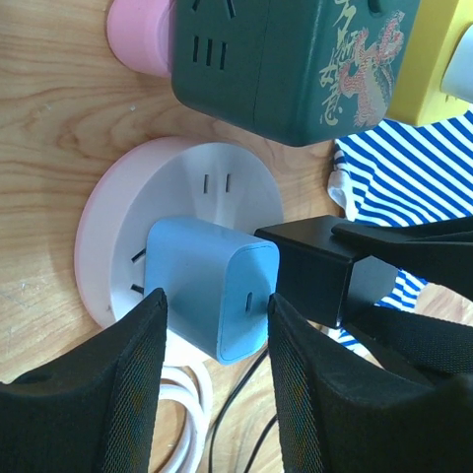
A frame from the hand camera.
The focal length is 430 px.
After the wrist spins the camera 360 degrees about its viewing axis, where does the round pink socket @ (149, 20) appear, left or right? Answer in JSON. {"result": "left"}
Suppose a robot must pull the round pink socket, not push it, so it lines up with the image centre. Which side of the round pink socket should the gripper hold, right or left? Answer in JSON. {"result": "right"}
